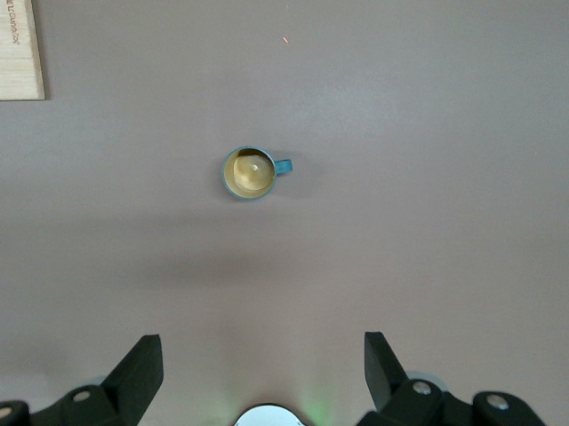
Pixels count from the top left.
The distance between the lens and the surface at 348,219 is 24.6 inches.
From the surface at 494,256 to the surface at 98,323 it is 30.1 inches.
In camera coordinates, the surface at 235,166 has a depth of 23.8 inches.
